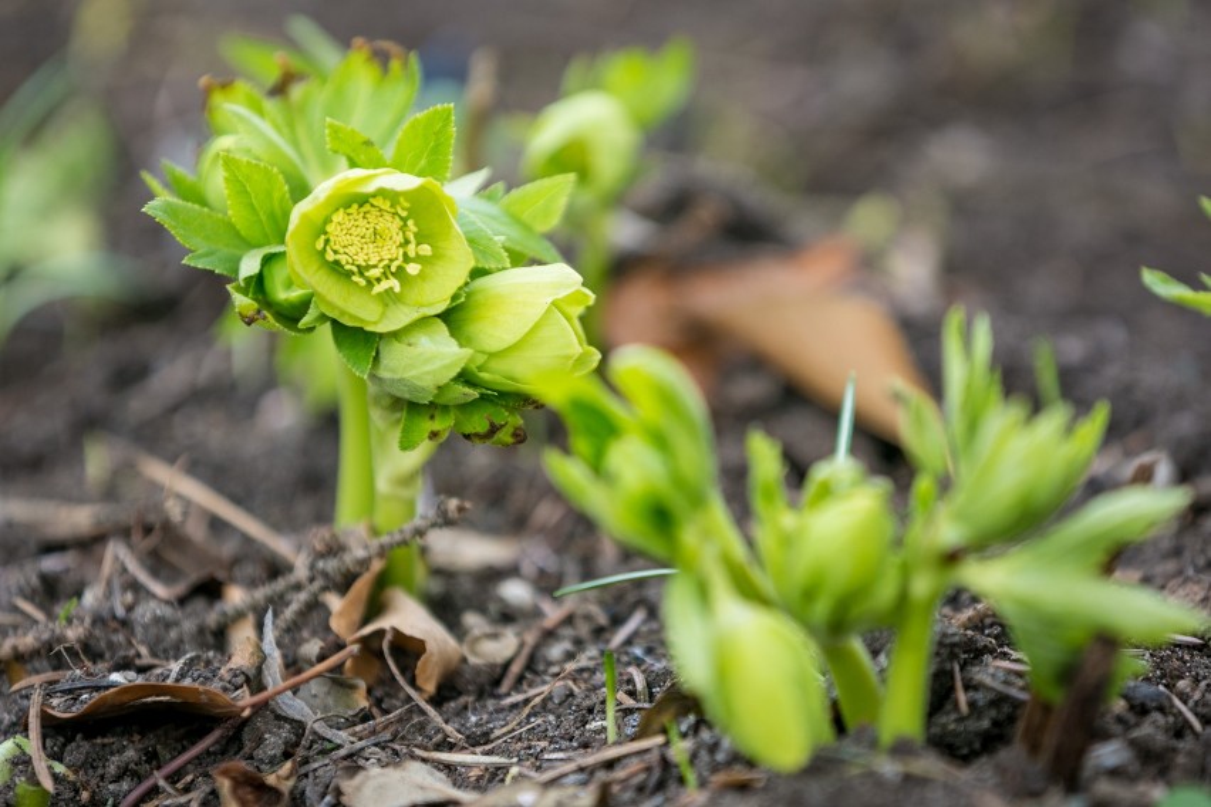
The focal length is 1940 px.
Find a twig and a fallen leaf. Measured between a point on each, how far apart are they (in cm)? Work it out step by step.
Twig: at (337, 564), depth ~ 44.8 cm
Fallen leaf: at (149, 701), depth ~ 41.2 cm
Gap across the image ~ 4.3 cm
Depth gap = 44.8 - 41.2 = 3.6 cm
Straight-line distance = sqrt(gap across the image**2 + depth gap**2) = sqrt(4.3**2 + 3.6**2) = 5.6 cm
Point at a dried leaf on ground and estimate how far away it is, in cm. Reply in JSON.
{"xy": [776, 324], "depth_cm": 60.9}
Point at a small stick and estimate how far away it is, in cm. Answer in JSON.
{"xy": [211, 502], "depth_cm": 54.6}
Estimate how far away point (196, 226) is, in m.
0.408
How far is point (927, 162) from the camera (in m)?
0.824
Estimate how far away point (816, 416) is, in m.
0.608
